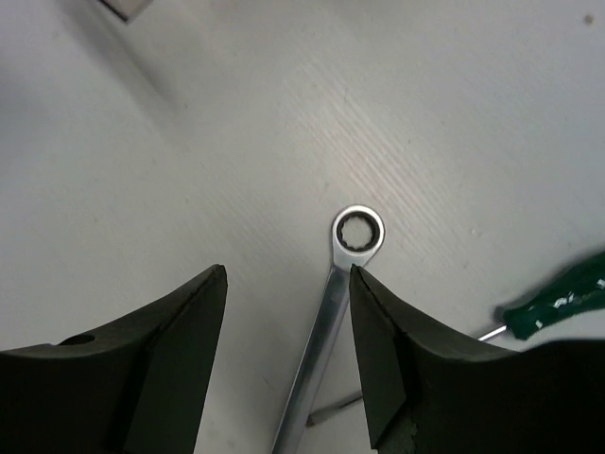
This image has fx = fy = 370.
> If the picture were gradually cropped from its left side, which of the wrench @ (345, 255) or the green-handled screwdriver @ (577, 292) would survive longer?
The green-handled screwdriver
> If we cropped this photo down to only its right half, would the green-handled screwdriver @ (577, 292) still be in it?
Yes
